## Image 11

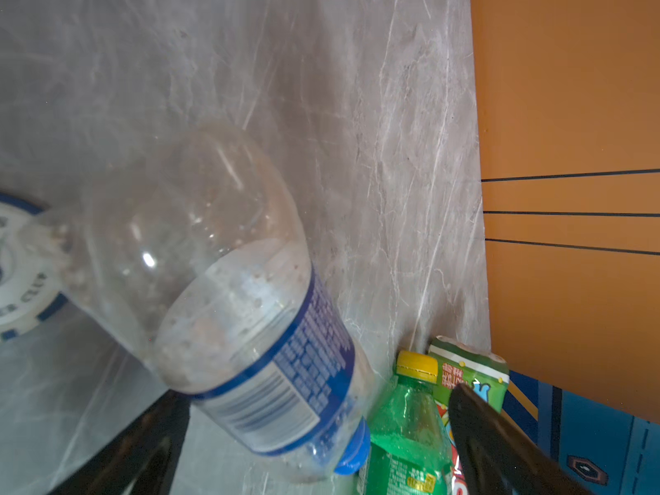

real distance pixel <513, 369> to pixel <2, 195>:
21.0 inches
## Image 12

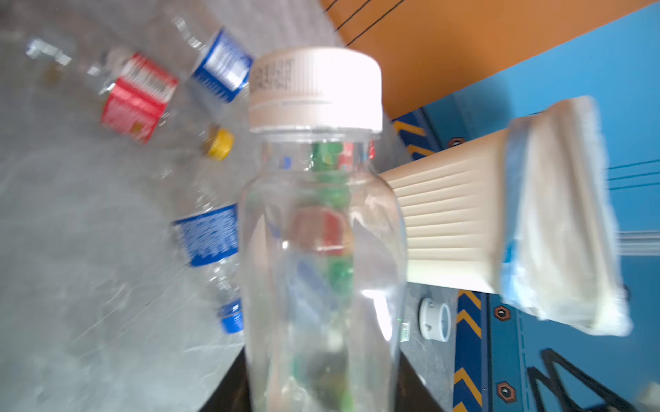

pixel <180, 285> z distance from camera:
8.9 inches
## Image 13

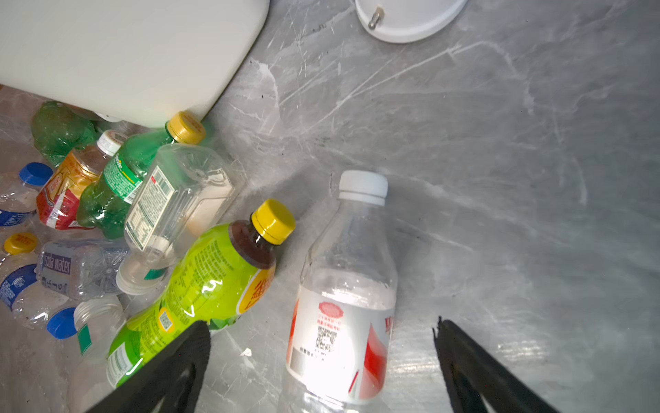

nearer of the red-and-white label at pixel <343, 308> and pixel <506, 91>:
the red-and-white label at pixel <343, 308>
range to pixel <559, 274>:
5.5 inches
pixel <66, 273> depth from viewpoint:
9.6 inches
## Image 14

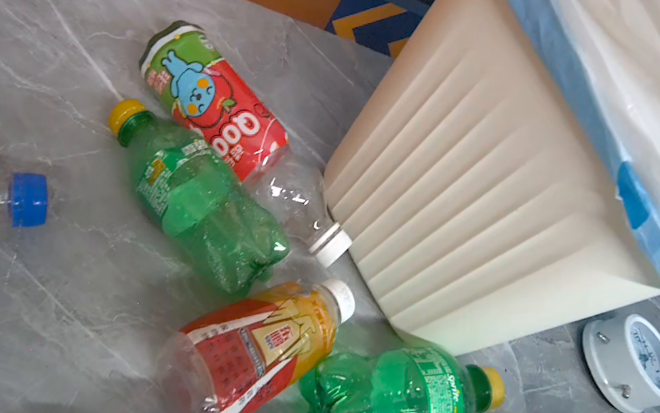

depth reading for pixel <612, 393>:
18.2 inches
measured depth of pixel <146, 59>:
13.4 inches
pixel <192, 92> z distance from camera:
13.1 inches
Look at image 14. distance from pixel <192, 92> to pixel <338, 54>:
9.6 inches
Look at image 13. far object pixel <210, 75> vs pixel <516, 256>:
pixel <210, 75>
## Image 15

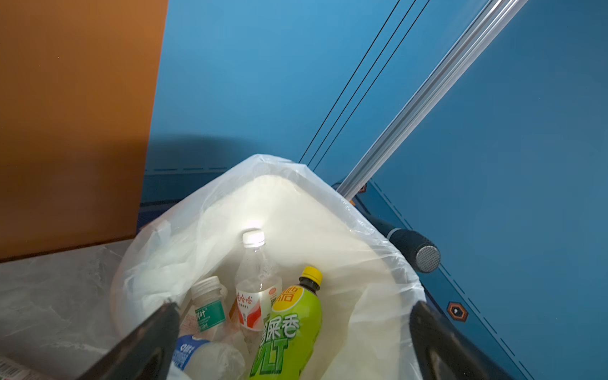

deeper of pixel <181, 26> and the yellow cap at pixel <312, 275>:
the yellow cap at pixel <312, 275>
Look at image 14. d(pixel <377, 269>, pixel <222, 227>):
5.4 inches
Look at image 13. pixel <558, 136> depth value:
5.7 inches
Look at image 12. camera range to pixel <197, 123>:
10.1 inches
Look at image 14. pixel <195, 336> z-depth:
9.8 inches
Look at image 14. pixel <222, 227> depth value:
11.2 inches
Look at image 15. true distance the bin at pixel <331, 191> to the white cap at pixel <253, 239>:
5.1 inches
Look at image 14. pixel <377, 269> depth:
14.4 inches
